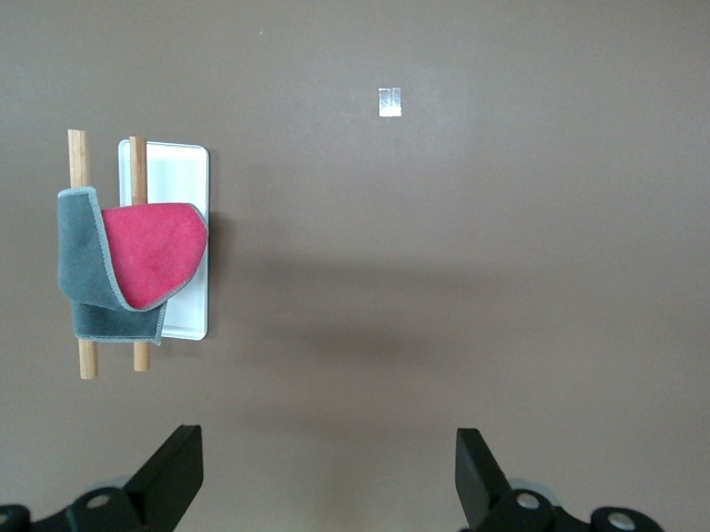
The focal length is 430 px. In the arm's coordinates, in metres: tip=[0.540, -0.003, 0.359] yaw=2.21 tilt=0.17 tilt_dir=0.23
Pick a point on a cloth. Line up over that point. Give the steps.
Cloth: pixel (127, 257)
Spot straight below the gripper: (370, 248)
Offset right in the image ~ -0.228 m
Offset up in the image ~ 0.017 m (measured parallel to the ground, though from here the point appears below the landing spot)
Image right, in the arm's axes = (cos(yaw), sin(yaw)) = (cos(2.21), sin(2.21)) = (-0.597, 0.803)
Image up, in the arm's axes = (-sin(yaw), cos(yaw)) = (-0.803, -0.597)
Move = offset right * image right + offset up * image up = -0.228 * (-0.597, 0.803) + 0.017 * (-0.803, -0.597) = (0.122, -0.193) m
New position = tip + move = (0.540, -0.003) + (0.122, -0.193) = (0.662, -0.196) m
Length of the move = sqrt(0.122**2 + (-0.193)**2) = 0.228 m
Lined up already (within 0.02 m)? 0.228 >= 0.02, so no
